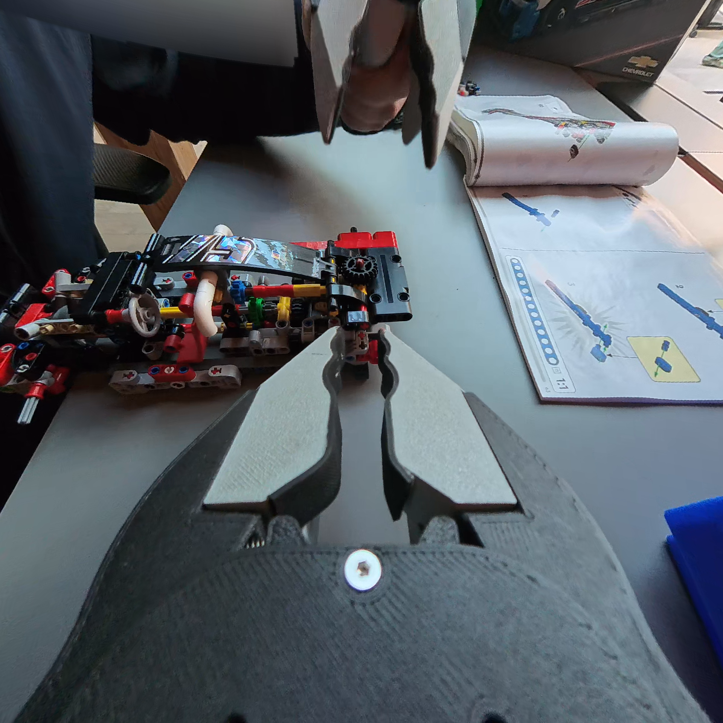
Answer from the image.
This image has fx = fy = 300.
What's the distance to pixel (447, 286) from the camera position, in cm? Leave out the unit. 24.4
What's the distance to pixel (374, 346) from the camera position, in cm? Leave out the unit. 18.3
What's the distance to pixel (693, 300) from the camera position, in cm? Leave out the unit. 23.6
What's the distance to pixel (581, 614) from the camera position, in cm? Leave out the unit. 4.5
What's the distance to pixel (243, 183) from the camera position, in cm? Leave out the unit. 32.3
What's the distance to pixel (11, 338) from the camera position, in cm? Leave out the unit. 16.4
